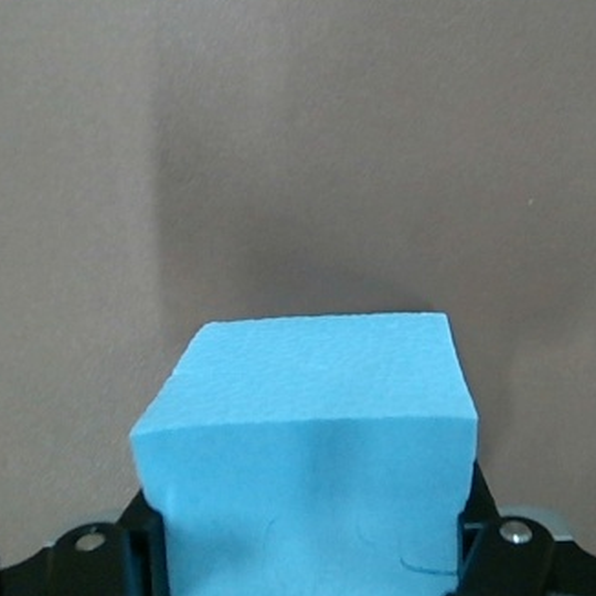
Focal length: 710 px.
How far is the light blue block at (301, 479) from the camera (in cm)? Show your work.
Real size ≈ 5.7 cm
Edges: (141, 479), (468, 479)
Apparent size = 468 - 141 = 327 px
Distance from the camera = focal length * real size / apparent size = 710 * 5.7 / 327 = 12.4 cm
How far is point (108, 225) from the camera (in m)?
0.174
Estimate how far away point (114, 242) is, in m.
0.175
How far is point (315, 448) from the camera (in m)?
0.122
